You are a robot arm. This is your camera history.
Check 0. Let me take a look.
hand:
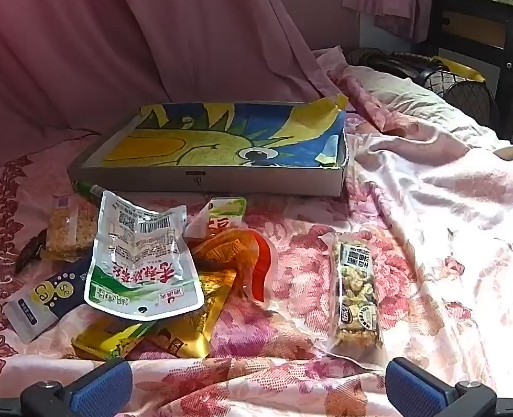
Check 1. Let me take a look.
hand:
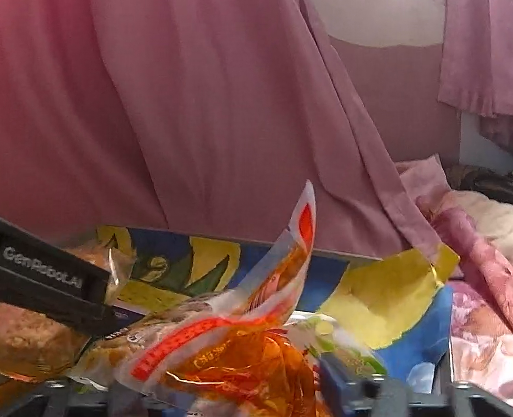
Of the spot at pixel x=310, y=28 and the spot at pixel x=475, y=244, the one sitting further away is the spot at pixel x=310, y=28.
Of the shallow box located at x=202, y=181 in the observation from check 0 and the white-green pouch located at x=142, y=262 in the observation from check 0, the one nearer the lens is the white-green pouch.
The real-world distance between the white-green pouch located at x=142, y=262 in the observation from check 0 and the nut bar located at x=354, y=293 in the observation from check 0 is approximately 18.0 centimetres.
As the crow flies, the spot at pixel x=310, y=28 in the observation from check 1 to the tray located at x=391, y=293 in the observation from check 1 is 31.8 centimetres.
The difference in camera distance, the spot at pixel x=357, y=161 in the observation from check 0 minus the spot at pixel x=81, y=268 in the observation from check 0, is 20.2 centimetres.
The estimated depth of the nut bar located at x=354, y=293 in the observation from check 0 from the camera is 29.6 centimetres.
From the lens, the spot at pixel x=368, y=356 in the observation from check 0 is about 26.1 centimetres away.
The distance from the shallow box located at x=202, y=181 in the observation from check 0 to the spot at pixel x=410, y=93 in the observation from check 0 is 40.3 centimetres.
